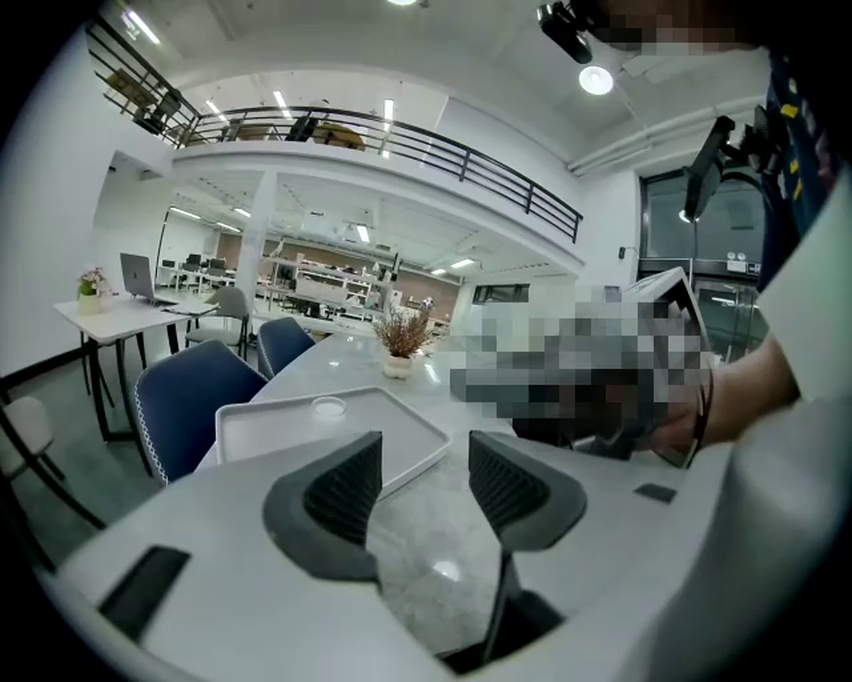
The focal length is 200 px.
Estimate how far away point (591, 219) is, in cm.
300.2
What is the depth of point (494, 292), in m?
5.89
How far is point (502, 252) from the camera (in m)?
4.24
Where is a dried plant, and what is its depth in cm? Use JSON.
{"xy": [401, 332], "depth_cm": 63.4}
